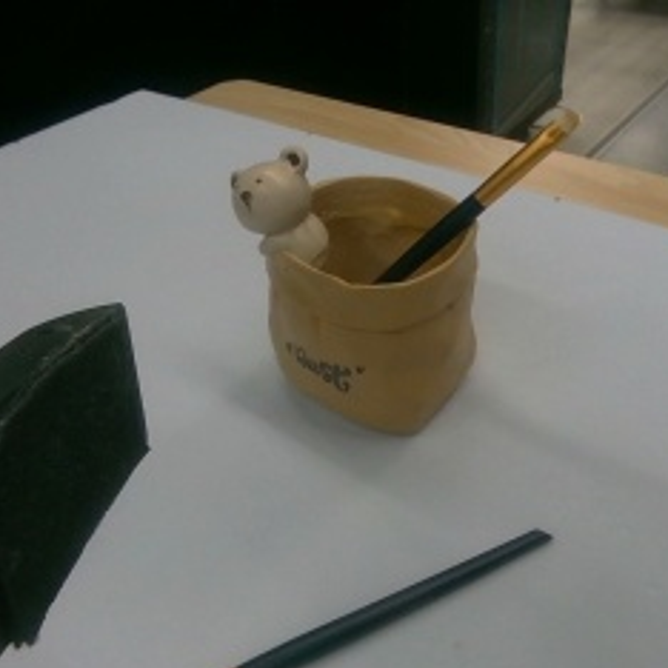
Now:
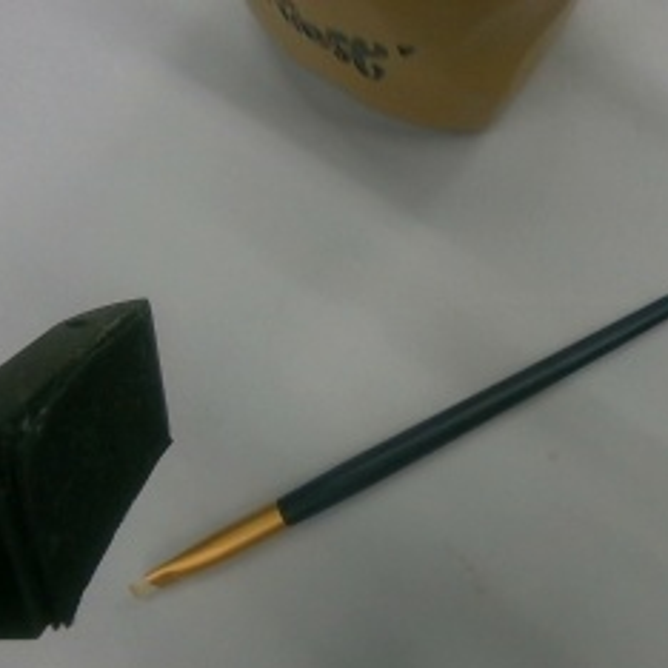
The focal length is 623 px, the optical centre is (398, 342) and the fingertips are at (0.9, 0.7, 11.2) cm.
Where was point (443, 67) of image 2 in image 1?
[383, 380]
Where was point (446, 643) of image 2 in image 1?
out of view
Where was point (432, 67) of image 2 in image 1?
[376, 380]
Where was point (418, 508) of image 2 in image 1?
out of view
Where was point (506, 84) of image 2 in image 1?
[424, 400]
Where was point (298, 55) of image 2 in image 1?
[303, 386]
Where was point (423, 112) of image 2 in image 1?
[375, 418]
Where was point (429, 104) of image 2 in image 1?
[378, 410]
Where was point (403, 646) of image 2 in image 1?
out of view
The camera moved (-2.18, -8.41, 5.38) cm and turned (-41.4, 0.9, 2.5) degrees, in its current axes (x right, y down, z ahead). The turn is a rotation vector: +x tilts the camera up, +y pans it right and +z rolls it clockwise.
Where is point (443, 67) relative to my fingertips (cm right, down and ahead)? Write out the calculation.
Match in image 1: (383, 380)
Lens distortion: small
Without the rotation = (383, 380) rotated by (41.4, -0.9, -2.5) degrees = (357, -142)
Disparity in y = -142 − 67 = -209 px
Pixels from centre = -142 − 342 = -484 px
Depth = (focal length × move down − pixels from centre × move ahead) / disparity = (623 × (-8.41) − (-484) × 5.38) / (-209) = (-5239.43 − (-2603.92)) / (-209) = -2635.51 / (-209) = 12.6 cm
Right of the camera = (x − centre x) × depth / focal length = (443 − 398) × 12.6 / 623 = 0.9 cm
Down from the camera = (y − centre y) × depth / focal length = (67 − 342) × 12.6 / 623 = -5.6 cm
Offset = (right, down, depth) − fingertips = (0.9, -5.6, 12.6) − (0.9, 0.7, 11.2) = (0.0, -6.3, 1.4) cm
Would closing now pinch that exact spot? no
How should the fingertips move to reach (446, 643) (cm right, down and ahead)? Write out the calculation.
Match in image 1: out of view, so can't triangulate
Depth ≈ 14.6 cm
Right of the camera = (x − centre x) × depth / focal length = (446 − 398) × 14.6 / 623 = 1.1 cm
Down from the camera = (y − centre y) × depth / focal length = (643 − 342) × 14.6 / 623 = 7.1 cm
Offset = (right, down, depth) − fingertips = (1.1, 7.1, 14.6) − (0.9, 0.7, 11.2) = (0.2, 6.4, 3.4) cm
Would closing now pinch that exact spot? no
